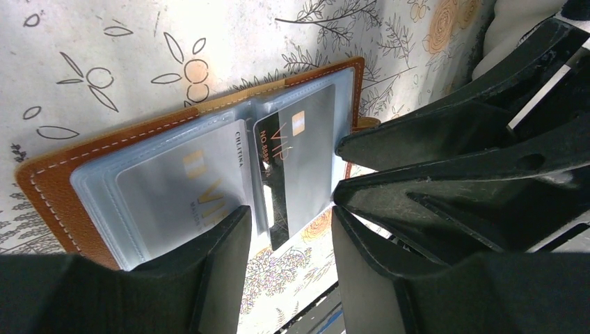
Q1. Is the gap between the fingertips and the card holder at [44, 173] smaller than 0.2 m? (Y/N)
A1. Y

